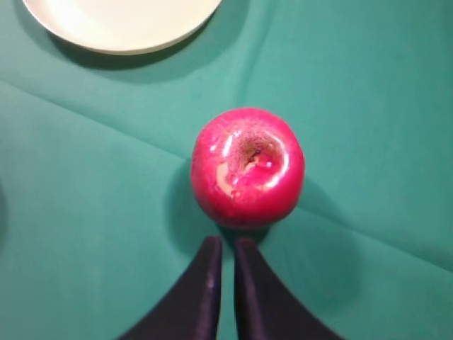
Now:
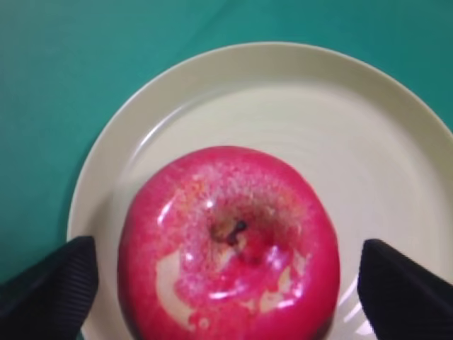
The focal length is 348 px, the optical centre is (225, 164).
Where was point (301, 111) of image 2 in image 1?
out of view
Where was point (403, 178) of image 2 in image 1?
out of view
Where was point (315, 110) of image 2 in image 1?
out of view
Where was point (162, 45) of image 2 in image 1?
out of view
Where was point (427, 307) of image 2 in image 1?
on the gripper
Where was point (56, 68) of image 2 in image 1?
out of view
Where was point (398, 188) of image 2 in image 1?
out of view
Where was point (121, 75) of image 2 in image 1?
out of view
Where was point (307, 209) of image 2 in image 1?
moved
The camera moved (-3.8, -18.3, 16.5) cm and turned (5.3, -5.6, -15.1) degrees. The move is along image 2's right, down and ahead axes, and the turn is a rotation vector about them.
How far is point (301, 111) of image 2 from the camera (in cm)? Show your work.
Same point in image 1: out of view, so can't triangulate
Depth: about 19.2 cm
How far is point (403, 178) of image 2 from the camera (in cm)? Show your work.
Same point in image 1: out of view, so can't triangulate
Depth: about 17.9 cm
